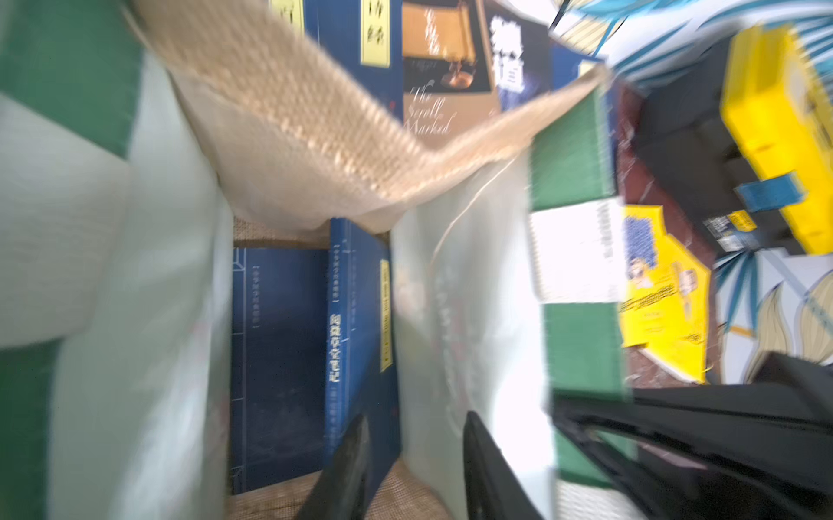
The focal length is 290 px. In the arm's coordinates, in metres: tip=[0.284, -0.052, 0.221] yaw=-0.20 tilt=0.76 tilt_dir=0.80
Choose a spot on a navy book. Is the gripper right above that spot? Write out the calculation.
Navy book: at (279, 297)
Where the gripper would land: (349, 372)
Gap right in the picture ≈ -0.035 m
Gap up in the picture ≈ 0.042 m
Picture right, in the arm's axes = (cos(yaw), sin(yaw)) = (cos(-0.20), sin(-0.20)) = (0.980, -0.199)
Picture up, in the arm's axes = (-sin(yaw), cos(yaw)) = (0.199, 0.980)
Move = gap right × picture right + gap up × picture up = -0.035 × (0.980, -0.199) + 0.042 × (0.199, 0.980) = (-0.026, 0.048) m
Goal = tip + move = (0.284, -0.052) + (-0.026, 0.048) = (0.258, -0.004) m
Distance to move = √((-0.026)² + 0.048²) = 0.055 m
Lined up (within 0.02 m)? 0.055 ≥ 0.02, so no
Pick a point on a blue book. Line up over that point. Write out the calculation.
Blue book: at (362, 388)
Where the gripper would land: (349, 372)
Gap right in the picture ≈ 0.014 m
Gap up in the picture ≈ -0.014 m
Picture right, in the arm's axes = (cos(yaw), sin(yaw)) = (cos(-0.20), sin(-0.20)) = (0.980, -0.199)
Picture up, in the arm's axes = (-sin(yaw), cos(yaw)) = (0.199, 0.980)
Move = gap right × picture right + gap up × picture up = 0.014 × (0.980, -0.199) + (-0.014) × (0.199, 0.980) = (0.011, -0.017) m
Goal = tip + move = (0.284, -0.052) + (0.011, -0.017) = (0.295, -0.069) m
Distance to move = √(0.011² + (-0.017)²) = 0.02025 m
Lined up already (within 0.02 m)? 0.02025 ≥ 0.02, so no
